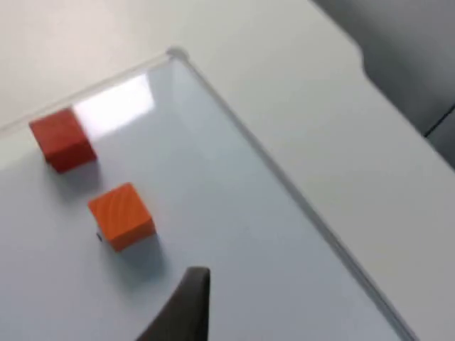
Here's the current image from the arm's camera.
The span of the orange cube at 122,216 from edge to edge is 4.7 cm.
The estimated depth of the orange cube at 122,216 from the camera is 42.2 cm.
